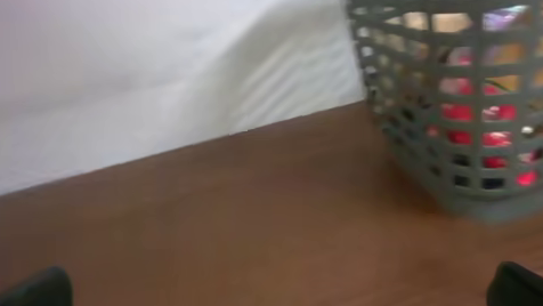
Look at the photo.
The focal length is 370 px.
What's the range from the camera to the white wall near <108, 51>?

The camera is 565 mm from the white wall near <108, 51>.

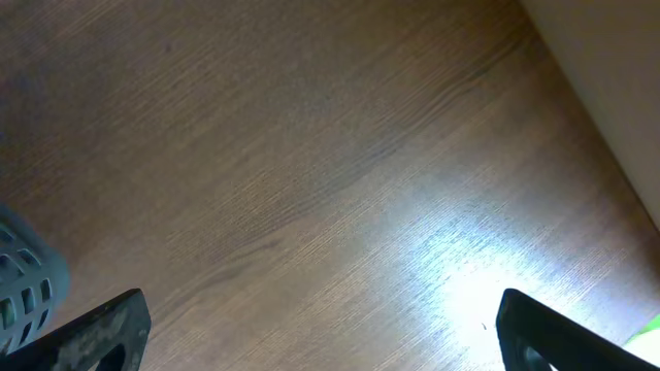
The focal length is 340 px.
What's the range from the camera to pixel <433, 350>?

The camera is 380 mm from pixel <433, 350>.

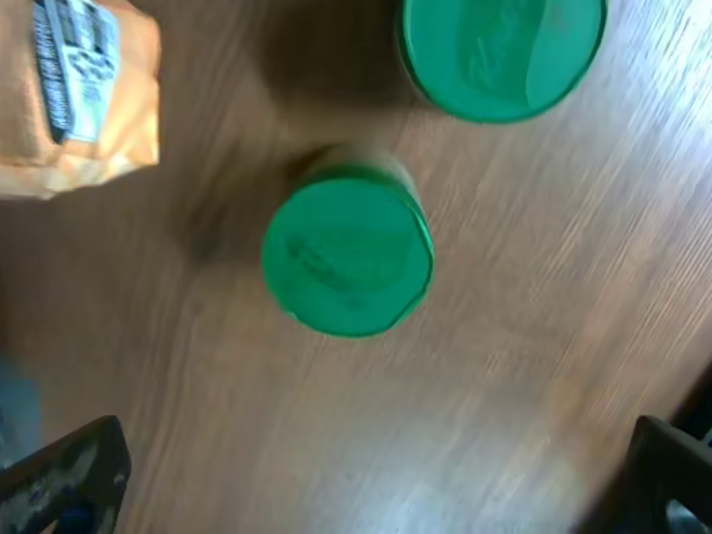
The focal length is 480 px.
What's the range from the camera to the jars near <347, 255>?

The camera is 183 mm from the jars near <347, 255>.

